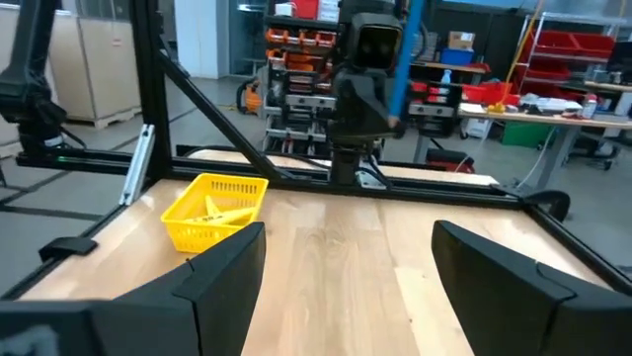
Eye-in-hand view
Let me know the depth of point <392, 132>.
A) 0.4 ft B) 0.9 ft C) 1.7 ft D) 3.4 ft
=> B)
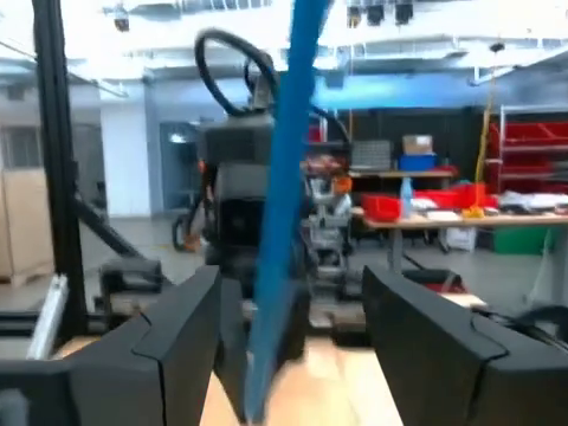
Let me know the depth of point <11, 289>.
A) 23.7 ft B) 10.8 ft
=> B)
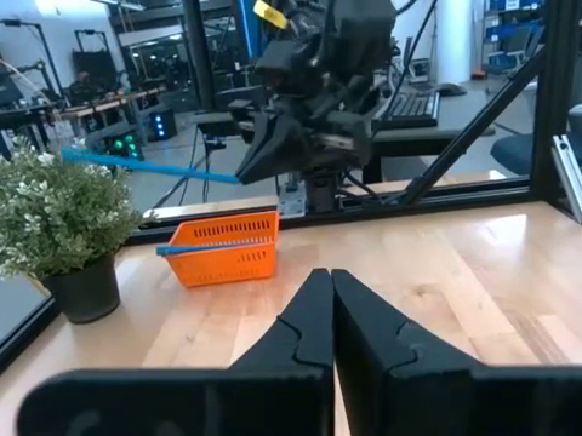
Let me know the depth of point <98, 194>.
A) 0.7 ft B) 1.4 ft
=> B)
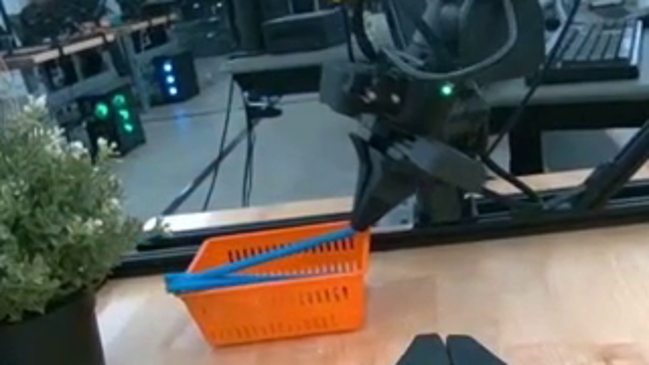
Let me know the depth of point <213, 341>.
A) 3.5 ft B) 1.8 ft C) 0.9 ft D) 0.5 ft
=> B)
